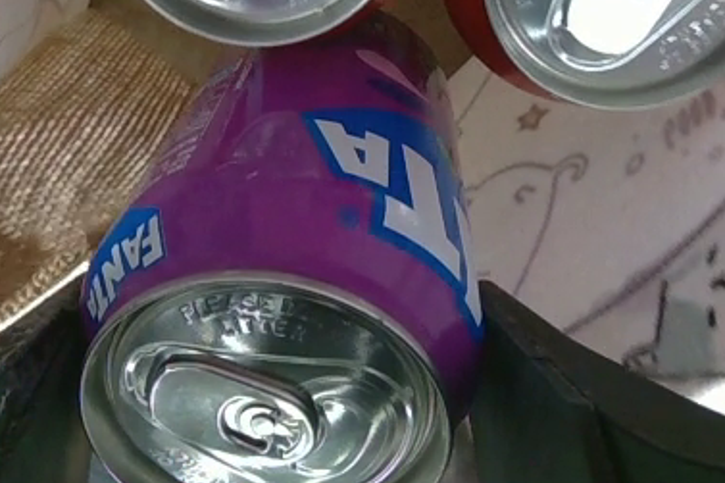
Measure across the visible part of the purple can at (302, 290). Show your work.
True size ≈ 5.8 cm
Edges: (84, 324), (470, 265)
Apparent size = √((470 - 84)² + (324 - 265)²) = 390 px
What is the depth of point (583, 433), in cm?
8.0
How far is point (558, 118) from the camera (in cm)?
20.2
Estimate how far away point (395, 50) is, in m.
0.153
